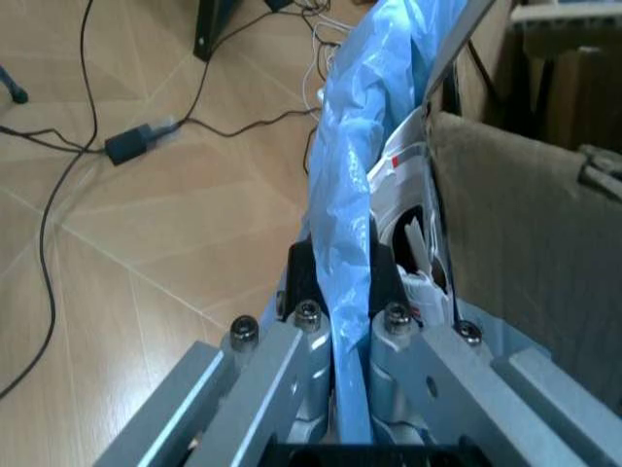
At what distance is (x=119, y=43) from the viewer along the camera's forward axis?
1.052 meters

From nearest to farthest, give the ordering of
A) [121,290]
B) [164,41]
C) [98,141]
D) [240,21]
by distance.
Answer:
[121,290] → [98,141] → [164,41] → [240,21]

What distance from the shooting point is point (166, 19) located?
1180 mm

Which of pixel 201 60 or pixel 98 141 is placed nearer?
pixel 98 141

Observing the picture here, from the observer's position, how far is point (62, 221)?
780 millimetres

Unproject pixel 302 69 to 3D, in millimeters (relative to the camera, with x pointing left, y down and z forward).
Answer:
(29, -563, 1403)

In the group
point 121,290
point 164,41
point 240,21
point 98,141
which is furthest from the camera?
point 240,21

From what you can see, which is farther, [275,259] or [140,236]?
[275,259]

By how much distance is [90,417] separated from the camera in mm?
653

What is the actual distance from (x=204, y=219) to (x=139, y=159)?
23.2 centimetres

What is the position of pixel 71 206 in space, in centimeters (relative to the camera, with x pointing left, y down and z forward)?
(60.7, -6.1, 80.0)

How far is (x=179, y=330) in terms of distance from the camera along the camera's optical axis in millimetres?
784

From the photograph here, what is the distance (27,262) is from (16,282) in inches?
1.57

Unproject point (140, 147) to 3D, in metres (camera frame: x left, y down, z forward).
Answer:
(0.494, -0.199, 0.919)

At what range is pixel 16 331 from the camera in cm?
66.3

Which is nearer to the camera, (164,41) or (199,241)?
(199,241)

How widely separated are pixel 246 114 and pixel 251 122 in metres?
0.030

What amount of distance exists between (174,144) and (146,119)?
0.105m

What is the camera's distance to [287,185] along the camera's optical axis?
1105 mm

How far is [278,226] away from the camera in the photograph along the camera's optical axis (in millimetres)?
1023

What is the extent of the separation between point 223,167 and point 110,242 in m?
0.366

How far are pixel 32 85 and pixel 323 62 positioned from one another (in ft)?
3.522

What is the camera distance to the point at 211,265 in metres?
0.883
